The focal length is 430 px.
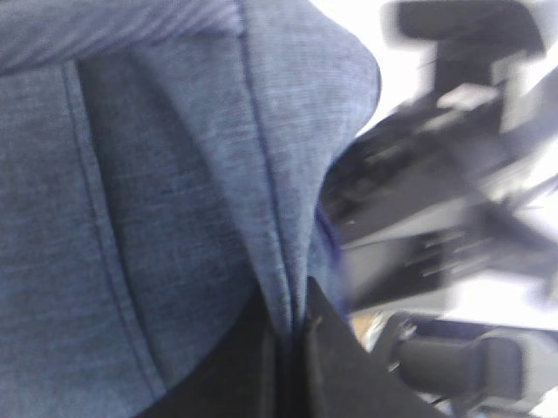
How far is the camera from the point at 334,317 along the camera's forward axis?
9.4 centimetres

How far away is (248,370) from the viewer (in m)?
0.074

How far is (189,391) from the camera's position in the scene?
68 mm

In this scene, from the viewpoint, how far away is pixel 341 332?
3.44 inches

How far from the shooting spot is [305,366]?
7.8 centimetres

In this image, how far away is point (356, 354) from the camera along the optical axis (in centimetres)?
7.9

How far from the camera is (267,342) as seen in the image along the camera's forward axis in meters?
0.083

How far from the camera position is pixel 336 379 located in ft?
0.233

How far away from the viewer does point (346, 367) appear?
75mm
